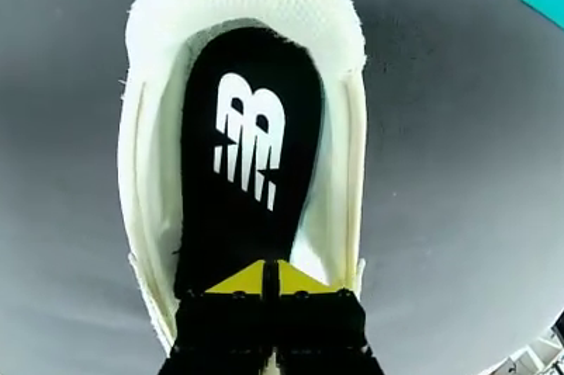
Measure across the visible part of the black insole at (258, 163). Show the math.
Actual span ≈ 5.8 cm
Opposite edges: (181, 161), (313, 166)
Apparent span = sqrt((313 - 181)^2 + (166 - 161)^2) = 132 px
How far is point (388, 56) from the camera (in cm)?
15.8
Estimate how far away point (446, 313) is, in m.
0.256
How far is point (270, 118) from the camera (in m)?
0.118
